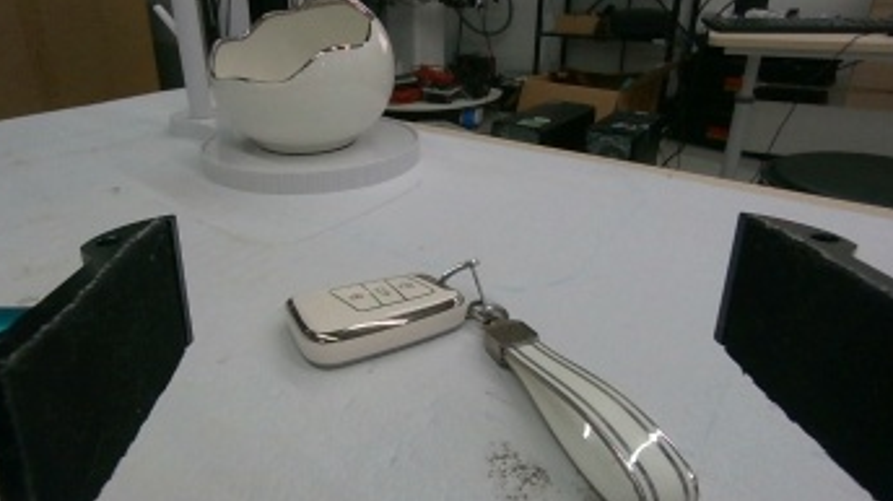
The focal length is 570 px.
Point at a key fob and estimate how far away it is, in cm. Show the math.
Location: (359, 320)
Edges: (293, 335), (464, 300)
Apparent size = sqrt((464 - 293)^2 + (335 - 300)^2) = 175 px
True size ≈ 6.8 cm
Depth = focal length * true size / apparent size = 570 * 6.8 / 175 = 22.1 cm
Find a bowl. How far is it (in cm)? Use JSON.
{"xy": [302, 76], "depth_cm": 35.8}
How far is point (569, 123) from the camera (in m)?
1.727
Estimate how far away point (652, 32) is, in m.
2.630
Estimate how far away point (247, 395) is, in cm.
19.5
